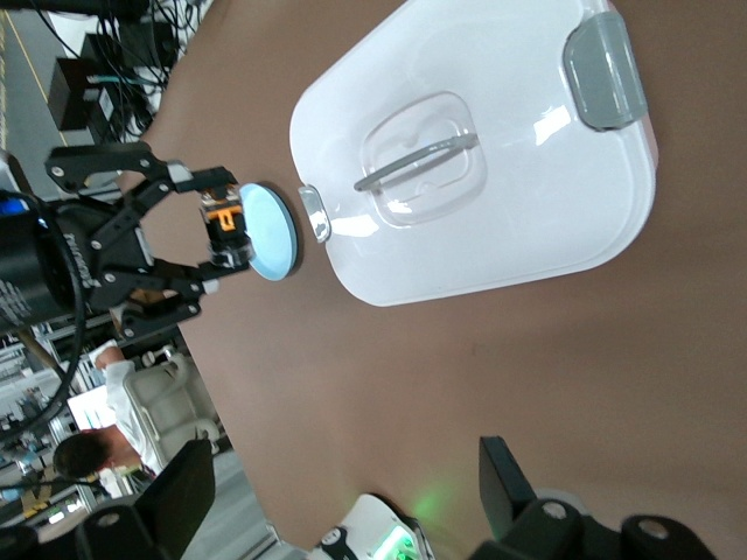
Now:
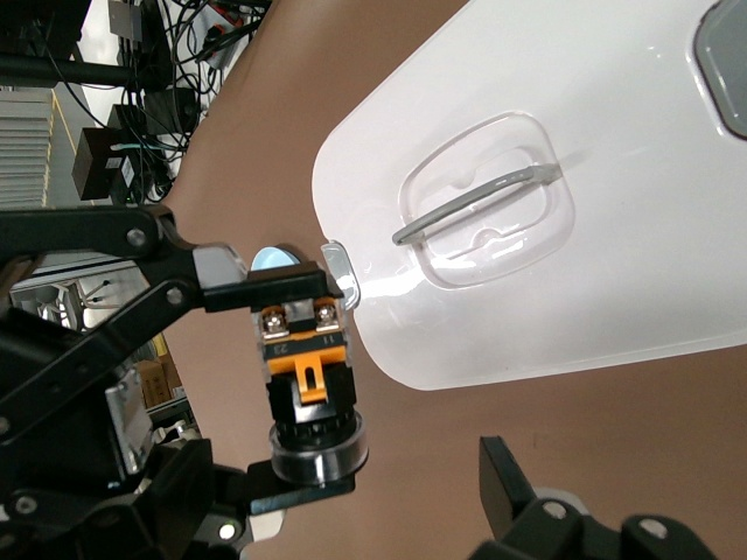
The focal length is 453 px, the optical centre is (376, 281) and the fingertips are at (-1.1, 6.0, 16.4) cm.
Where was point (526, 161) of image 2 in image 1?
[455, 130]
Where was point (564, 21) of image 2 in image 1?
[482, 23]
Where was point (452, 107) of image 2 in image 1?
[402, 81]
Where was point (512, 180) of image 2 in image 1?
[441, 146]
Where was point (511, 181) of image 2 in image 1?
[440, 147]
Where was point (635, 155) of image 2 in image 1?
[526, 132]
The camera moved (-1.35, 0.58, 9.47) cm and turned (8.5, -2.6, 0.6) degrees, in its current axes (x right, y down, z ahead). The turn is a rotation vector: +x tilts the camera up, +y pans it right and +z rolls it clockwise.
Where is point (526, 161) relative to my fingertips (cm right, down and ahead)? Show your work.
In image 1: (455, 130)
Lens distortion: small
With the camera's turn undone = (455, 130) rotated by (-8.5, 2.6, -0.6) degrees = (472, 200)
Parallax in x = 472 - 526 = -54 px
Pixels from centre = 472 - 376 = 96 px
Depth = (focal length * move right - pixels from centre * move ahead) / parallax = (453 * (-1.35) - 96 * 9.47) / (-54) = (-611.55 - 909.12) / (-54) = -1520.67 / (-54) = 28.2 cm
Right of the camera = (x - centre x) * depth / focal length = (526 - 376) * 28.2 / 453 = 9.3 cm
Down from the camera = (y - centre y) * depth / focal length = (161 - 281) * 28.2 / 453 = -7.5 cm
Offset = (right, down, depth) - fingertips = (9.3, -7.5, 28.2) - (-1.1, 6.0, 16.4) = (10.4, -13.5, 11.8) cm
Between the fingers? no
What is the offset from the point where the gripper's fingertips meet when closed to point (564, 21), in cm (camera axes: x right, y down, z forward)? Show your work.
In image 1: (482, 23)
Lens distortion: small
With the camera's turn undone = (482, 23) rotated by (-8.5, 2.6, -0.6) degrees = (494, 102)
Parallax in y = 102 - 21 = 81 px
Pixels from centre = 102 - 281 = -179 px
Depth = (focal length * move down - pixels from centre * move ahead) / parallax = (453 * 0.58 - (-179) * 9.47) / 81 = (262.74 - (-1695.13)) / 81 = 1957.87 / 81 = 24.2 cm
Right of the camera: about 10.2 cm
Down from the camera: about -14.1 cm
Offset = (right, down, depth) - fingertips = (10.2, -14.1, 24.2) - (-1.1, 6.0, 16.4) = (11.3, -20.1, 7.8) cm
Between the fingers? no
